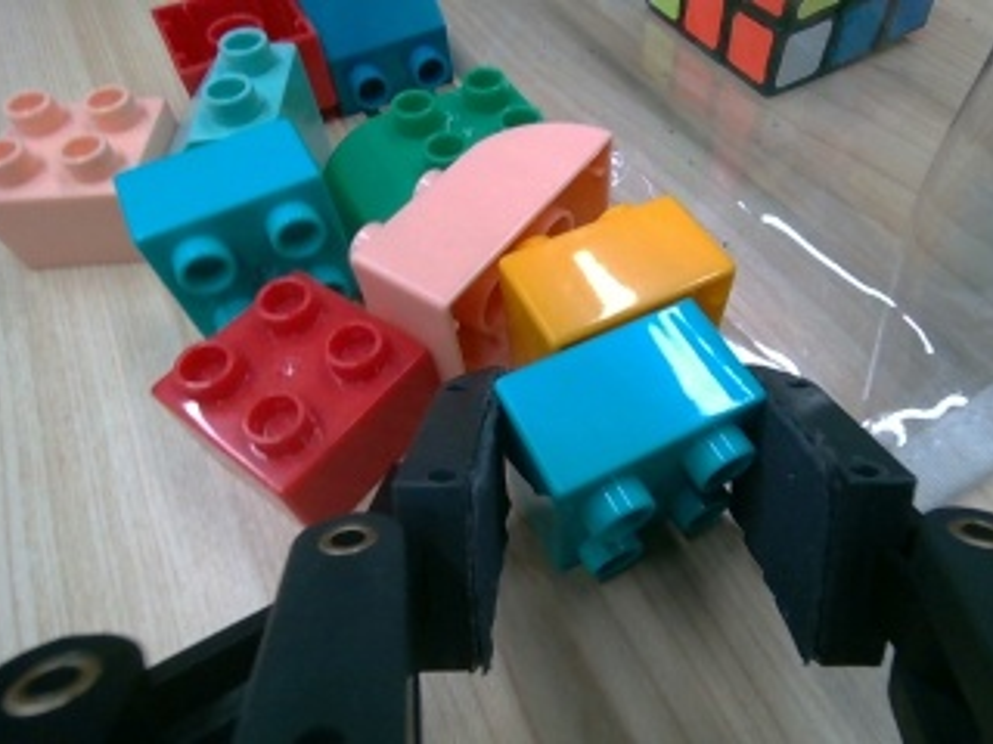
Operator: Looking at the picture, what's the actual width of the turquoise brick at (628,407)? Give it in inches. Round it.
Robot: 1 inch
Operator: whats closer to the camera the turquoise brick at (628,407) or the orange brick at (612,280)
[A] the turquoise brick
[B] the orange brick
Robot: [A] the turquoise brick
